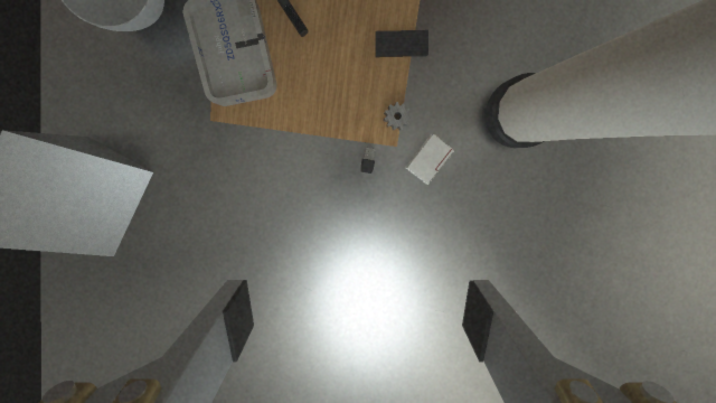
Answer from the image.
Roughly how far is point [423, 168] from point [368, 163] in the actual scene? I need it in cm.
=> About 7cm.
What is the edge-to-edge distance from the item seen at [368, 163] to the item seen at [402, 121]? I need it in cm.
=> About 3cm.
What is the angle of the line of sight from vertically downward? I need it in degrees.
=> About 9 deg.
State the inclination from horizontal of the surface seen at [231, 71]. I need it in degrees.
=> About 0 deg.
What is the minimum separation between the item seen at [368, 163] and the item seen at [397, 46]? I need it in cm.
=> About 11cm.
